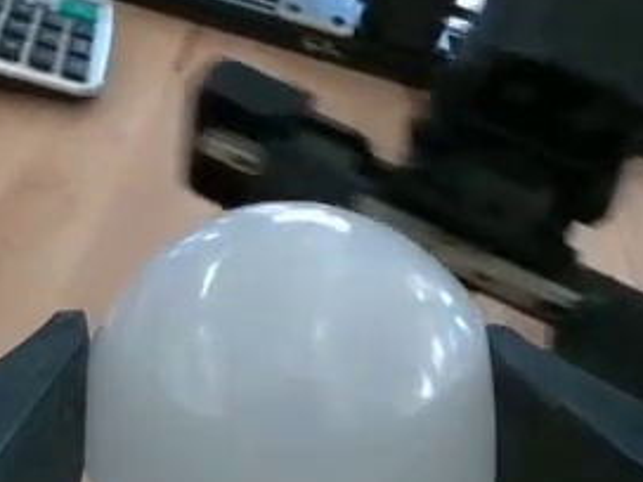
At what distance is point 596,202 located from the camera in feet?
0.695

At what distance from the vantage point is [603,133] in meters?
0.187

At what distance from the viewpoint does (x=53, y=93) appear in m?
0.363

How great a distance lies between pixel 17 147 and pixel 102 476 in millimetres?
259

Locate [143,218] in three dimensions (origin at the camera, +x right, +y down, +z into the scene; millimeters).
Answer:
(-78, -10, 325)

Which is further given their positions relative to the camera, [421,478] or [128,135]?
[128,135]

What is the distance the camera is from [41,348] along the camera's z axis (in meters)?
0.090

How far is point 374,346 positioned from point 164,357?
28 mm

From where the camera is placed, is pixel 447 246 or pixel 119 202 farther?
pixel 119 202

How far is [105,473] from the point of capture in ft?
0.339

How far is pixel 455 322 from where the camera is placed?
0.109m

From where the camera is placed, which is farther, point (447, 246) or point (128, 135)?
point (128, 135)

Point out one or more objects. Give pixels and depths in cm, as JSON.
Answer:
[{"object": "white lightbulb", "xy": [289, 424], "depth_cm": 9.8}]

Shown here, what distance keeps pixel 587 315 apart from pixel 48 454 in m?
0.172

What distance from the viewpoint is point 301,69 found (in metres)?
0.467

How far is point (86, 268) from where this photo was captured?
29.3 cm

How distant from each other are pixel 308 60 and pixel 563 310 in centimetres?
29.5

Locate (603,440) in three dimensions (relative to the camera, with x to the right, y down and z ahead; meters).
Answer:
(0.026, 0.019, 0.077)
